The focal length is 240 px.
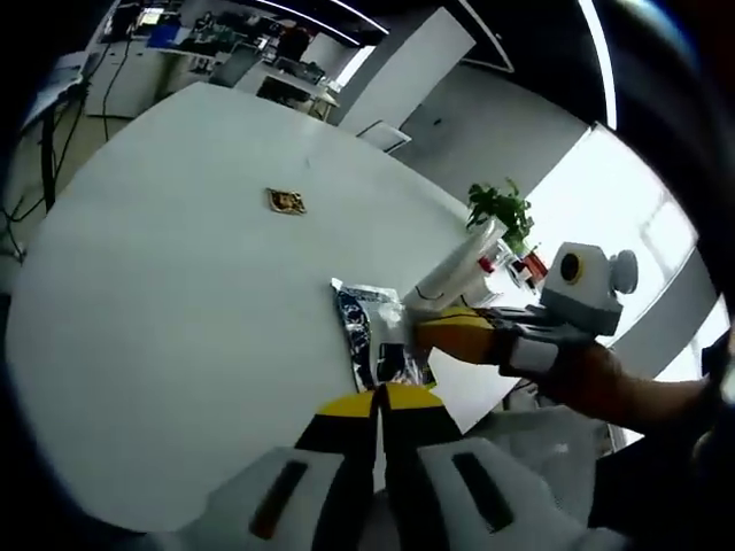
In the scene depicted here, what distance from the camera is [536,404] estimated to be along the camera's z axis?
123.1cm

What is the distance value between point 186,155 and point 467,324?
1.480 ft

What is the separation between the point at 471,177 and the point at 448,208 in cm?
185.2

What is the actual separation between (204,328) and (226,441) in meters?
0.096

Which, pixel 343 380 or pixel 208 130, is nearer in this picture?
pixel 343 380

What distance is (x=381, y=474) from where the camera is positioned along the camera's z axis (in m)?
0.167

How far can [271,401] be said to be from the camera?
0.166 meters

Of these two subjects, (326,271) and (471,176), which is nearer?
(326,271)

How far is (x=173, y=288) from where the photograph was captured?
0.166 m

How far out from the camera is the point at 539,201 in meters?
2.040

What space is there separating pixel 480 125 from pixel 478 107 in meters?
0.352

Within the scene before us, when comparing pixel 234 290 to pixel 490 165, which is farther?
pixel 490 165

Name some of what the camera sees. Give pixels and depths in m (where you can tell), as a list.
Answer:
- dark printed sachet [365, 333]
- round white table [172, 287]: 0.166 m
- worktop [172, 264]: 0.178 m

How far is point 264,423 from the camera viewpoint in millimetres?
149

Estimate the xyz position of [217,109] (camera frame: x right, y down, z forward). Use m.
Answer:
(-0.424, -0.451, 0.444)

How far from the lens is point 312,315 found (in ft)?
0.832

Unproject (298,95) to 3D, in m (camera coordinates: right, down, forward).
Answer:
(-0.982, -2.361, 2.451)

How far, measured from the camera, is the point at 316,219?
14.83 inches
